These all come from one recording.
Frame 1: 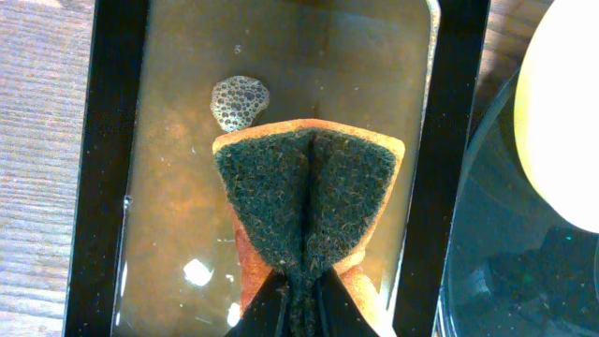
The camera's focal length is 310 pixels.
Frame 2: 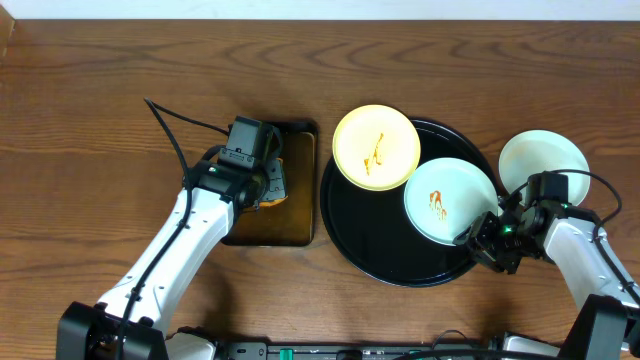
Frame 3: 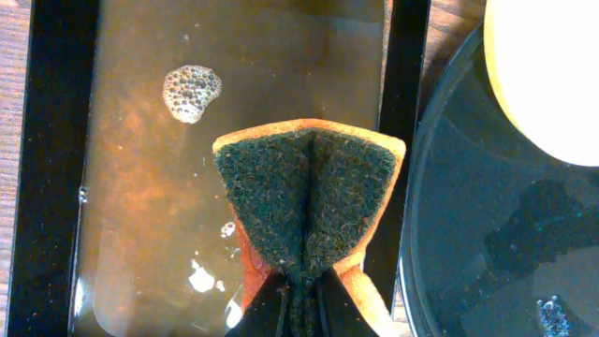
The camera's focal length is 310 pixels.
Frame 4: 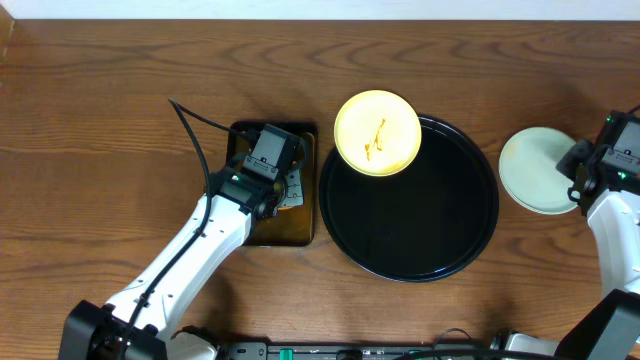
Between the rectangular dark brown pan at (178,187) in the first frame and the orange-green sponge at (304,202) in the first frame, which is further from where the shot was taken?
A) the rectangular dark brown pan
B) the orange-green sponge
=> A
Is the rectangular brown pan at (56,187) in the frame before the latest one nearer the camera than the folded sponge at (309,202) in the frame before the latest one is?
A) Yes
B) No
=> B
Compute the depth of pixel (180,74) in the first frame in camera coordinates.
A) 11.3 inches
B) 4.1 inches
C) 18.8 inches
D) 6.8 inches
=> D
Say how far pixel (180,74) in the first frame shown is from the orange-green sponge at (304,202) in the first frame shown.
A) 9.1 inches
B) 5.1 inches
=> B
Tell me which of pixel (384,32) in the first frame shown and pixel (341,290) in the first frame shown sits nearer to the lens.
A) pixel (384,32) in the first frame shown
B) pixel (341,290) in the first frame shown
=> B
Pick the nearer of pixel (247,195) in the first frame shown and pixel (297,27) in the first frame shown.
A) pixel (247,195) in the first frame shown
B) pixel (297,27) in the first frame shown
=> A
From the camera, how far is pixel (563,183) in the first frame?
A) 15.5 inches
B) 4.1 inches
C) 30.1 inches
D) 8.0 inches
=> D
